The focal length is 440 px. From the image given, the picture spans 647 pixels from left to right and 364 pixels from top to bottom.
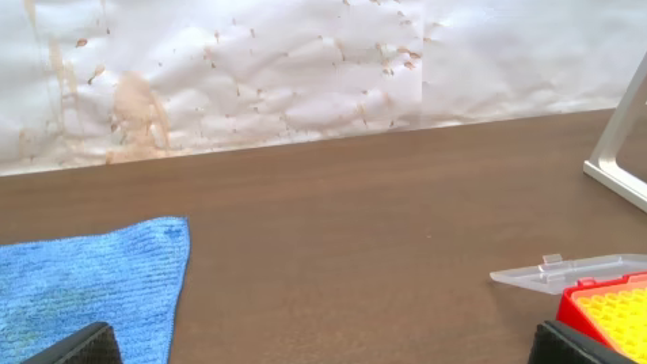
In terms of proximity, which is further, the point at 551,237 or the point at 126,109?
the point at 126,109

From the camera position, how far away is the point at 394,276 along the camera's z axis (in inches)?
14.72

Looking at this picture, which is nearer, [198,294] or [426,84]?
[198,294]

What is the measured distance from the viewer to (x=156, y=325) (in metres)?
0.329

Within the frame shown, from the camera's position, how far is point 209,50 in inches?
22.01

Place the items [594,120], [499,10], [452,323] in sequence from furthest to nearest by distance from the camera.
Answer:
[594,120], [499,10], [452,323]

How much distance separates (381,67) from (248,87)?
184mm

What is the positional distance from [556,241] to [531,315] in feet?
0.357

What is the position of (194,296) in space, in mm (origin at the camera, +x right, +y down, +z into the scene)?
(-106, 95, 359)

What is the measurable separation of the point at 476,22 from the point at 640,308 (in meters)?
0.462

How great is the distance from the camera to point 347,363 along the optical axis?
29.8cm

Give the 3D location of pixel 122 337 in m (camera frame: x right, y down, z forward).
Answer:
(-0.149, 0.115, 0.320)

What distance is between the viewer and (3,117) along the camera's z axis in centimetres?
54.3

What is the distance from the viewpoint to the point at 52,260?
1.323ft

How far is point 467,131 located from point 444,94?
6.3 cm

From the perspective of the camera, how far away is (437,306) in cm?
34.2

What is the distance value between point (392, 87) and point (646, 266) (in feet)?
1.213

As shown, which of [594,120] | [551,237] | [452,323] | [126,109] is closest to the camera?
[452,323]

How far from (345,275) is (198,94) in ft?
1.099

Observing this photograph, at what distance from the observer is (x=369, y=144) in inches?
24.18

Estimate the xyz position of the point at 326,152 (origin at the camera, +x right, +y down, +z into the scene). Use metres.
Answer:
(0.004, -0.039, 0.592)

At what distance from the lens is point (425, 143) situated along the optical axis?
0.607m

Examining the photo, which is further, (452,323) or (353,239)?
(353,239)
